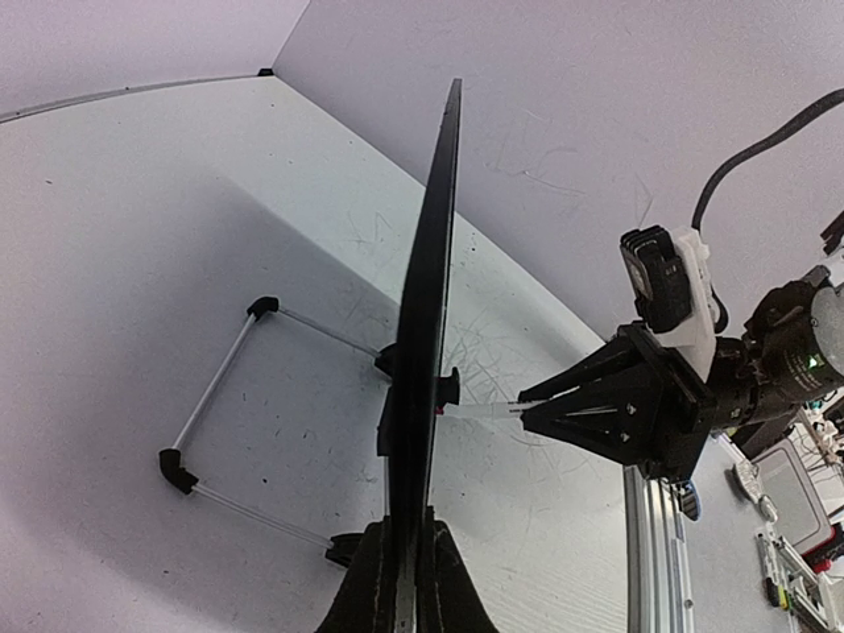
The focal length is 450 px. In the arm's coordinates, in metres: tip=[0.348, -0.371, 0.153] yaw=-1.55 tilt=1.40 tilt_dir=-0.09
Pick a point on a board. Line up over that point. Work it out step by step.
Board: pixel (431, 264)
Spot straight below the gripper: (243, 623)
Error right in the picture ≈ -0.031 m, ignoring height (the point only appears right of the landing spot because of the viewpoint)
Error up in the picture ≈ 0.016 m
Picture right, in the arm's axes = (cos(yaw), sin(yaw)) = (cos(-1.55), sin(-1.55)) = (0.021, -1.000)
Picture up, in the arm's axes = (-sin(yaw), cos(yaw)) = (1.000, 0.021)
Move = error right × picture right + error up × picture up = -0.031 × (0.021, -1.000) + 0.016 × (1.000, 0.021) = (0.015, 0.031) m
New position = tip + move = (0.348, -0.371) + (0.015, 0.031) = (0.363, -0.340) m
Distance to move = √(0.015² + 0.031²) = 0.034 m
Lined up before the move (within 0.02 m)? 0.034 ≥ 0.02, so no
